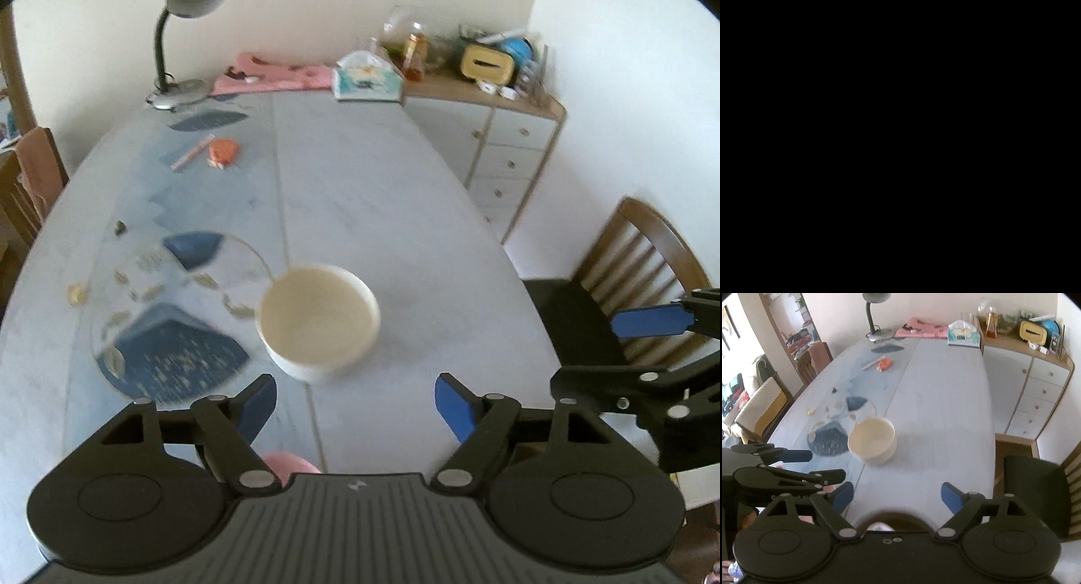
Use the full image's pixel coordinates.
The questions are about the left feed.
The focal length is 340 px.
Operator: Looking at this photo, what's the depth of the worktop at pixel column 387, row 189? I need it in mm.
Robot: 529
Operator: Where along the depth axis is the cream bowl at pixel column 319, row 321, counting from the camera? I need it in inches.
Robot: 14.2
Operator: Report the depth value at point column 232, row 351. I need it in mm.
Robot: 341
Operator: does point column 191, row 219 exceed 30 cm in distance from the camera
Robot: Yes.
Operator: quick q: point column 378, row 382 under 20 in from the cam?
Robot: Yes.
